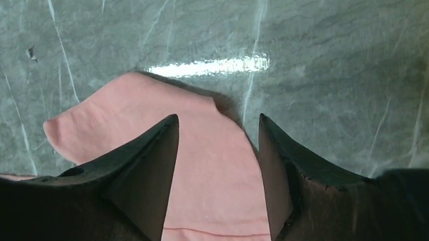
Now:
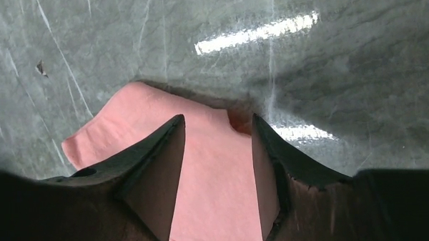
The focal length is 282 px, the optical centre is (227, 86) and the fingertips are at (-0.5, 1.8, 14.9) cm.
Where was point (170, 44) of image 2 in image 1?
[173, 44]
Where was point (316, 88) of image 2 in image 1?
[281, 86]
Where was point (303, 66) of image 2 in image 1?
[274, 70]
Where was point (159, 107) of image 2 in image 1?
[154, 93]
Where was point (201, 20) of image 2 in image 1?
[203, 29]
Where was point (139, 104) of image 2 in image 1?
[133, 91]
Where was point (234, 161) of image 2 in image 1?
[210, 141]
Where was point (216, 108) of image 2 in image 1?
[205, 96]
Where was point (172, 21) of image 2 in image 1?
[179, 26]
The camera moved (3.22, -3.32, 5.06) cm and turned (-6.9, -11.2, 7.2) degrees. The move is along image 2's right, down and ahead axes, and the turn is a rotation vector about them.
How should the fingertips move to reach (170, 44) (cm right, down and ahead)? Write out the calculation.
Match in image 1: (173, 44)
Lens distortion: small
Corrected for the turn = (173, 44) rotated by (6.9, 11.2, -7.2) degrees = (221, 13)
Parallax in x = 221 - 170 = 51 px
Pixels from centre = 221 - 227 = -6 px
Depth = (focal length * move right - pixels from centre * move ahead) / parallax = (282 * 3.22 - (-6) * 5.06) / 51 = (908.04 - (-30.36)) / 51 = 938.4 / 51 = 18.4 cm
Right of the camera = (x - centre x) * depth / focal length = (170 - 227) * 18.4 / 282 = -3.7 cm
Down from the camera = (y - centre y) * depth / focal length = (44 - 86) * 18.4 / 282 = -2.7 cm
From the fingertips = (right, down, depth) - fingertips = (-3.7, -2.7, 18.4) - (-0.5, 1.8, 14.9) = (-3.2, -4.5, 3.5) cm
Would the fingertips close on that exact spot? no
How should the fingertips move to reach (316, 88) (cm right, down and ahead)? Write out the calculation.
Match in image 1: (281, 86)
Lens distortion: small
Corrected for the turn = (281, 86) rotated by (6.9, 11.2, -7.2) degrees = (339, 40)
Parallax in y = 40 - 88 = -48 px
Pixels from centre = 40 - 86 = -46 px
Depth = (focal length * move down - pixels from centre * move ahead) / parallax = (282 * (-3.32) - (-46) * 5.06) / (-48) = (-936.24 - (-232.76)) / (-48) = -703.48 / (-48) = 14.7 cm
Right of the camera = (x - centre x) * depth / focal length = (316 - 227) * 14.7 / 282 = 4.6 cm
Down from the camera = (y - centre y) * depth / focal length = (88 - 86) * 14.7 / 282 = 0.1 cm
From the fingertips = (right, down, depth) - fingertips = (4.6, 0.1, 14.7) - (-0.5, 1.8, 14.9) = (5.1, -1.7, -0.2) cm
Would the fingertips close on that exact spot? no
